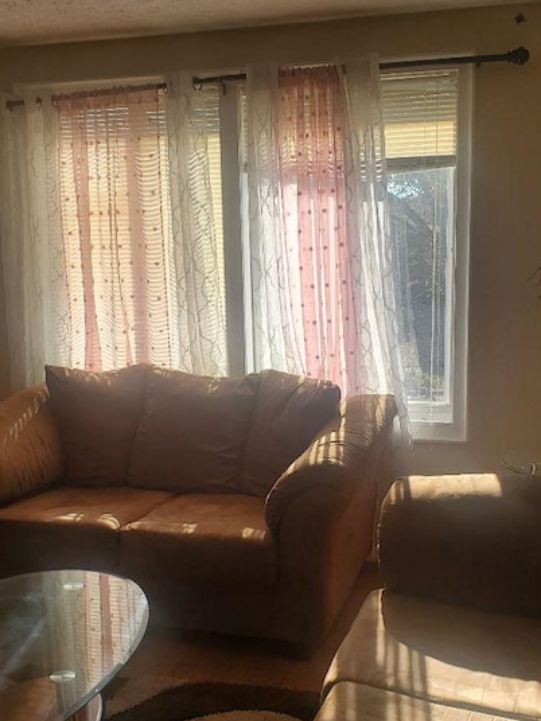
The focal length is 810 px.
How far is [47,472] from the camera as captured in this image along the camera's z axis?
3.54 m

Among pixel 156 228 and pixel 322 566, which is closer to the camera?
pixel 322 566

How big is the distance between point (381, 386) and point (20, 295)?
73.9 inches

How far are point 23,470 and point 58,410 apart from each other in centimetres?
40

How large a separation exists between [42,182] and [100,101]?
488 millimetres

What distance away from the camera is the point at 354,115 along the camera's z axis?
3590 millimetres

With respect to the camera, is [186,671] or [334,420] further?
[334,420]

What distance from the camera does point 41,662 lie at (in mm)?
2053

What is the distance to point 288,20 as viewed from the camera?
3.66 metres

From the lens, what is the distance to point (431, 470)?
378 cm

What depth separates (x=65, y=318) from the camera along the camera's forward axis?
4102 mm

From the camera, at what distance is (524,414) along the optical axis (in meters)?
3.63

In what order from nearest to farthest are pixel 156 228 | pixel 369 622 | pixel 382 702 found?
pixel 382 702
pixel 369 622
pixel 156 228

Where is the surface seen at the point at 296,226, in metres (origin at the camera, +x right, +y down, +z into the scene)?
(0.12, -0.61, 3.72)

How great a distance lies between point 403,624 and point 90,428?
1.98 m

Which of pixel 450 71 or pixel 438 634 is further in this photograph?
pixel 450 71

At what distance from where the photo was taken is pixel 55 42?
158 inches

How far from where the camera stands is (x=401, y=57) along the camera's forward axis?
3605mm

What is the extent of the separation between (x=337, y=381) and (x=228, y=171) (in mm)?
1117

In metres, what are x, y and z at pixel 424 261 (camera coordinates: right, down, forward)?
(0.70, -0.44, 3.69)

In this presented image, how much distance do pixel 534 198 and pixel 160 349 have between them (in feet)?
6.11

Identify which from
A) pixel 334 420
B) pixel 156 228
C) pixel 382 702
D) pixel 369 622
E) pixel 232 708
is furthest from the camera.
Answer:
pixel 156 228

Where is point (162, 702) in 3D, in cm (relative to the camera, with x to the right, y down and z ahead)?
(-34, 109, 255)
